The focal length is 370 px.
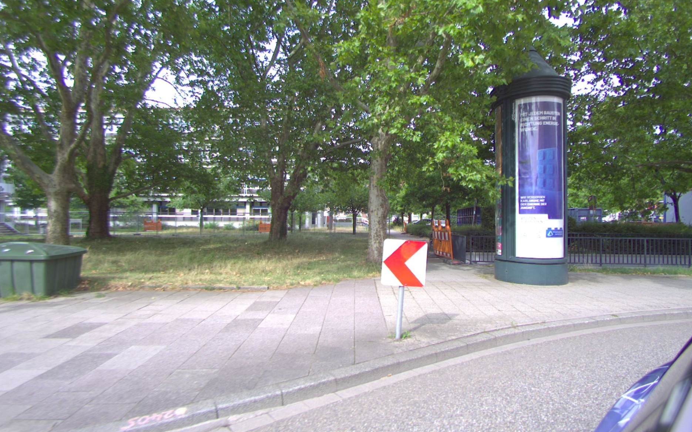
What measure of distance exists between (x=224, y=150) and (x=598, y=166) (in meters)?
16.0

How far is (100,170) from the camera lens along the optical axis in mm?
19401

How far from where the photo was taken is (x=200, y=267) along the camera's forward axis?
31.6 feet

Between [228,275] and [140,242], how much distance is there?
14.0 meters

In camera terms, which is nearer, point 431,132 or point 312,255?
point 431,132

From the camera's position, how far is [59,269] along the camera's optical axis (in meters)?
6.29

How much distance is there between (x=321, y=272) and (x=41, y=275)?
17.1 ft

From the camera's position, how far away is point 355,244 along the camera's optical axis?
20076 millimetres

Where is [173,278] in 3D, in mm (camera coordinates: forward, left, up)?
(7300, 3469, -1205)

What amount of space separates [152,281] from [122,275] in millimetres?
1089

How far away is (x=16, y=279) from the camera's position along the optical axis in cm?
602

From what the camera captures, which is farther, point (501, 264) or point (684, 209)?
point (684, 209)

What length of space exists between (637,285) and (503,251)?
265 centimetres

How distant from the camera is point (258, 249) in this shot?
16.3m

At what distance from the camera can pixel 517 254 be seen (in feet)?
26.9

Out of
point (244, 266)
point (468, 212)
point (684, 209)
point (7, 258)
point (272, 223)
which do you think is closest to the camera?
point (7, 258)

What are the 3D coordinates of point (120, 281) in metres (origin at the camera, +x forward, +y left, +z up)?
(6.92, 4.29, -1.21)

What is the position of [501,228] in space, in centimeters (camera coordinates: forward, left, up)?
(863, -362, -28)

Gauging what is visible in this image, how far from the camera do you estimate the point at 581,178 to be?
653 inches

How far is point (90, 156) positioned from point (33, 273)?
17298mm

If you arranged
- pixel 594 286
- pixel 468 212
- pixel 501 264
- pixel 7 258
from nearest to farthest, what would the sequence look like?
1. pixel 7 258
2. pixel 594 286
3. pixel 501 264
4. pixel 468 212

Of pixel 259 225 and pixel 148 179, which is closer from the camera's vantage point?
pixel 148 179

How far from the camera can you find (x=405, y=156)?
24.3 meters
